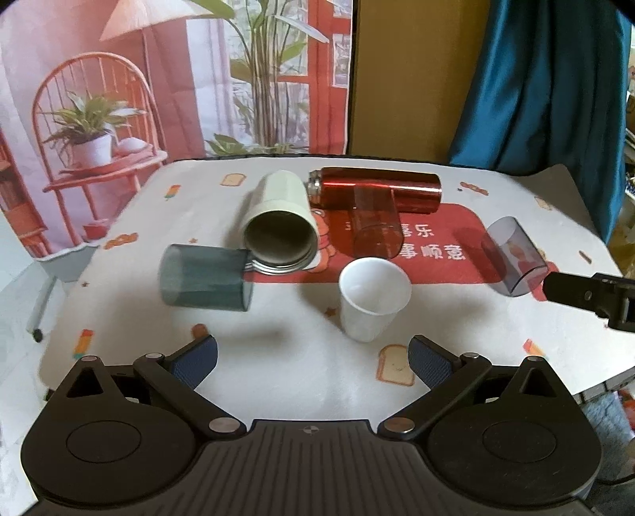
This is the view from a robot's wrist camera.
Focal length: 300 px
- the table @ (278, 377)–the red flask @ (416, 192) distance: 31.6 cm
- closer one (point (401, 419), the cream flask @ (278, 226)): point (401, 419)
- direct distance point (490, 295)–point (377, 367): 18.6 cm
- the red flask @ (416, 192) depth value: 40.8 cm
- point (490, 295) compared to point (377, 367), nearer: point (377, 367)
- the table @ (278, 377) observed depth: 26.8 cm
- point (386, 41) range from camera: 51.0 cm
